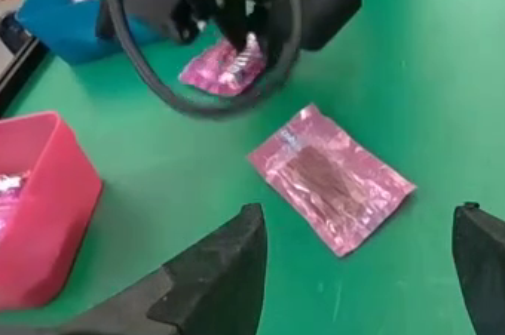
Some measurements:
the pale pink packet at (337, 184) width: 2.4 in.
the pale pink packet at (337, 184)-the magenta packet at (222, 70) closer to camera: The pale pink packet.
